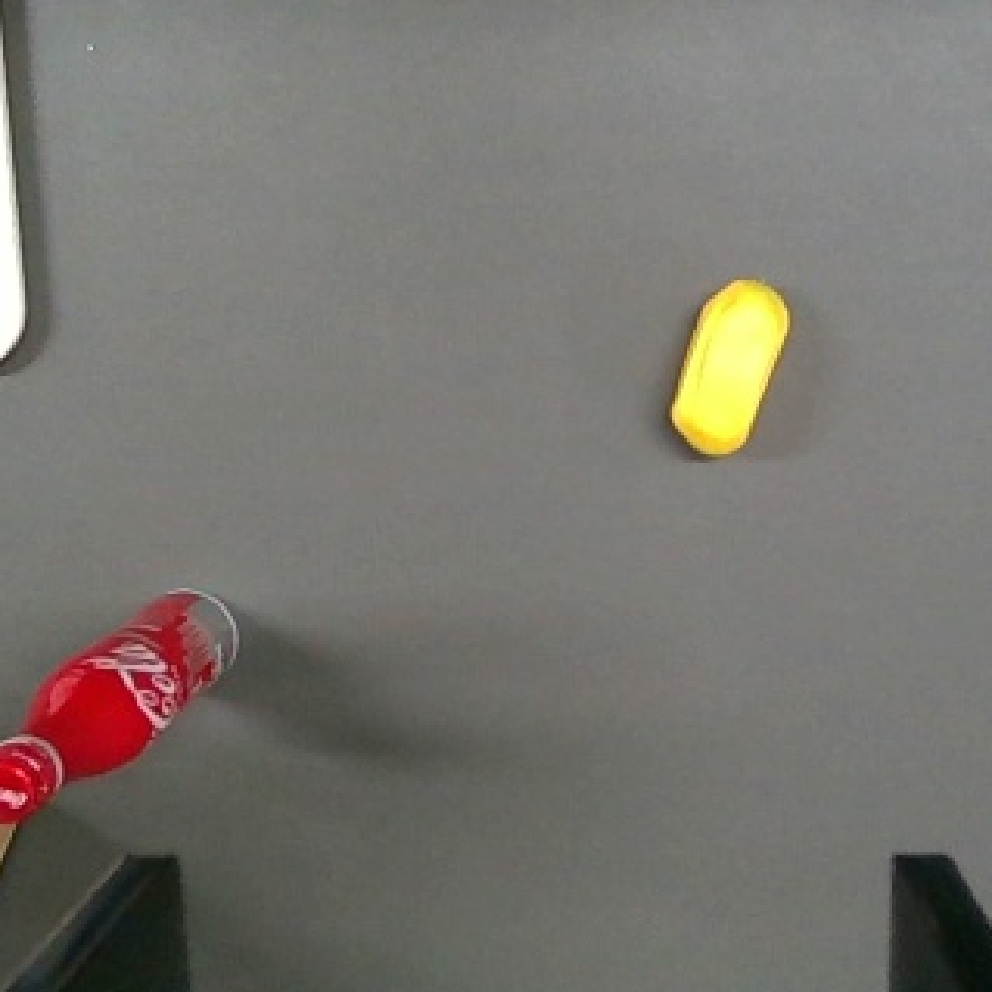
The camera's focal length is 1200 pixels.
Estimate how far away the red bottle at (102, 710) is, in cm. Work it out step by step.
Physical size ~ 5.1 cm
Opposite edges: (60, 666), (142, 752)
Size in the image = sqrt((142 - 60)**2 + (752 - 666)**2) = 119 px
Distance from the camera = focal length * physical size / size in the image = 1200 * 5.1 / 119 = 51.4 cm
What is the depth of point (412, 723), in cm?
63.8
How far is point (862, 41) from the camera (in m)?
0.570
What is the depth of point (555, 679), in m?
0.631
